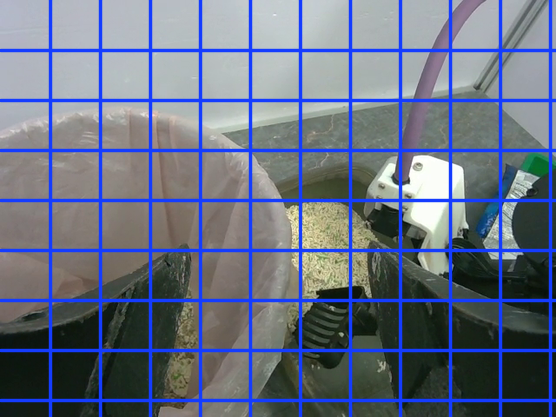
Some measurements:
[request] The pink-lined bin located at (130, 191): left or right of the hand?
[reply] left
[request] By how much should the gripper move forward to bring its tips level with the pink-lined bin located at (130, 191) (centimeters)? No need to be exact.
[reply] 13 centimeters
